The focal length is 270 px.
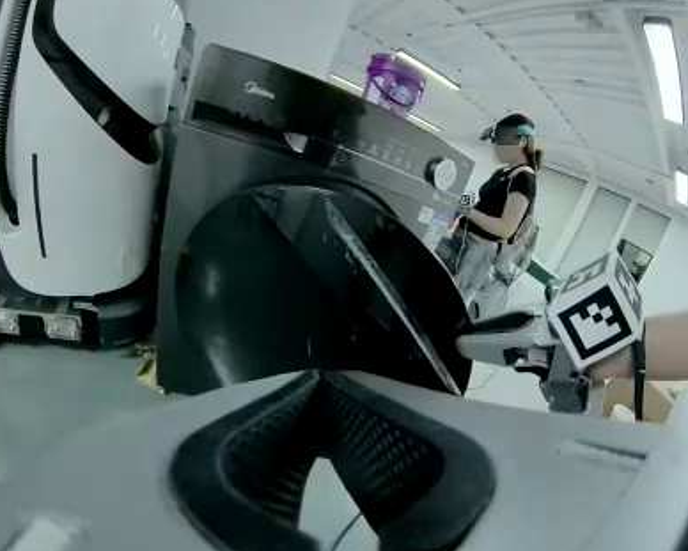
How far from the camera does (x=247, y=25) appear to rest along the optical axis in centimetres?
112.8

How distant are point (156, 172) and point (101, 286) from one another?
33.1cm

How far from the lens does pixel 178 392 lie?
0.647m

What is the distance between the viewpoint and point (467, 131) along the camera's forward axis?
17.495 feet

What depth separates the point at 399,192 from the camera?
50.5cm

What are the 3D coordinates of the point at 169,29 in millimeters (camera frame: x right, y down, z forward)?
(-370, -529, 360)

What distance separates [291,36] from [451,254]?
5.371ft

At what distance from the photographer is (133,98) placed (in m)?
0.382

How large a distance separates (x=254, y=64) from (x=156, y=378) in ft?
2.505

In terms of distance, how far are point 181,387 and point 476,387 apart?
5.885ft

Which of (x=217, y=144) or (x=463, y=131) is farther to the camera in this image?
(x=463, y=131)

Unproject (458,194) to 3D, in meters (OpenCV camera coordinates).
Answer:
(0.265, -0.182, 0.574)

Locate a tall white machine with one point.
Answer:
[45,130]

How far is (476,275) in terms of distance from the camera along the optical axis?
1.305m

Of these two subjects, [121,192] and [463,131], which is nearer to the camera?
[121,192]

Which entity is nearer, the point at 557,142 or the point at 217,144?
the point at 217,144

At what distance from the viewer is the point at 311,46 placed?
4.473 feet

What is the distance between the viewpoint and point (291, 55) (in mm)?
1351
